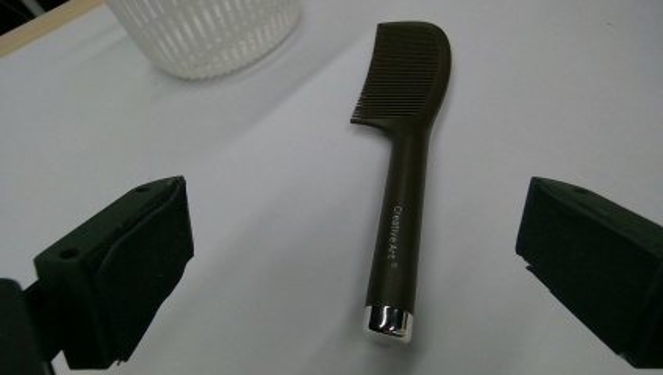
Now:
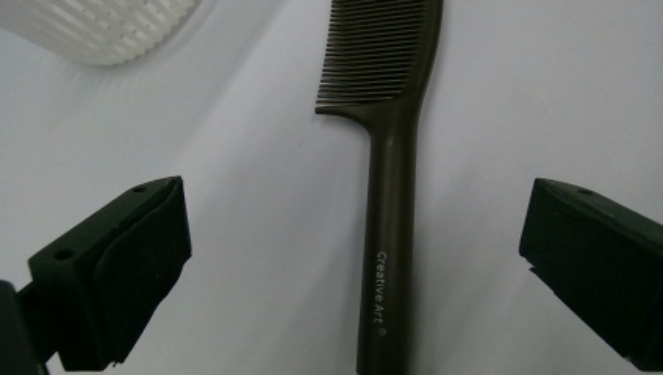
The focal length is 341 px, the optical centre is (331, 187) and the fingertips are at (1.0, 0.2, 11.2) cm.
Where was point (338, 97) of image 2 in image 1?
[369, 111]
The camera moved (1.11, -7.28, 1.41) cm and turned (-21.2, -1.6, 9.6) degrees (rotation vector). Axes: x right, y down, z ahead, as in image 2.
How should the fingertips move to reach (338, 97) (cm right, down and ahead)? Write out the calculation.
In image 1: (369, 111)
Lens distortion: small
Corrected for the turn = (369, 111) rotated by (21.2, 1.6, -9.6) degrees = (359, -49)
Shift in y = -49 - 97 = -146 px
Pixels from centre = -49 - 187 = -236 px
Depth = (focal length * move down - pixels from centre * move ahead) / shift = (341 * (-7.28) - (-236) * 1.41) / (-146) = (-2482.48 - (-332.76)) / (-146) = -2149.72 / (-146) = 14.7 cm
Right of the camera = (x - centre x) * depth / focal length = (338 - 331) * 14.7 / 341 = 0.3 cm
Down from the camera = (y - centre y) * depth / focal length = (97 - 187) * 14.7 / 341 = -3.9 cm
Offset = (right, down, depth) - fingertips = (0.3, -3.9, 14.7) - (1.0, 0.2, 11.2) = (-0.7, -4.1, 3.5) cm
Between the fingers? no
